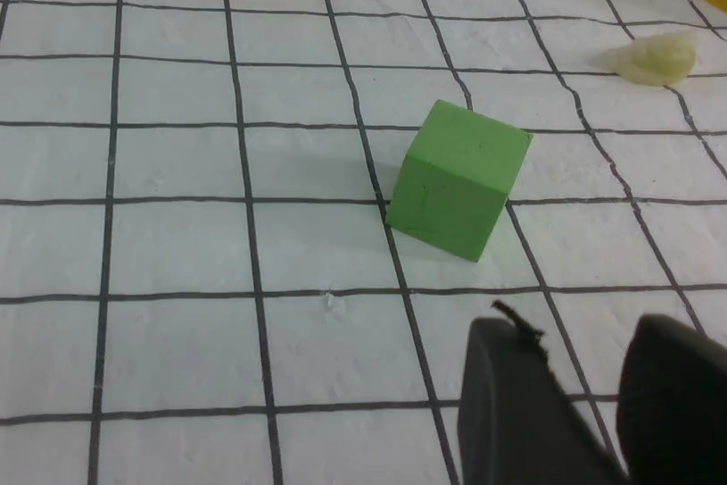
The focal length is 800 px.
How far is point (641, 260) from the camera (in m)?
0.299
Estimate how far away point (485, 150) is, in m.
0.272
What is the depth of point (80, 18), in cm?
36.0
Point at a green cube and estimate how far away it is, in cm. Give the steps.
Pixel: (466, 155)
Endpoints: (429, 243), (481, 116)
Apparent span = √((481 − 429)² + (243 − 116)²) = 137 px
Real span ≈ 4.8 cm
Distance = focal length × real span / apparent span = 800 × 4.8 / 137 = 28.0 cm
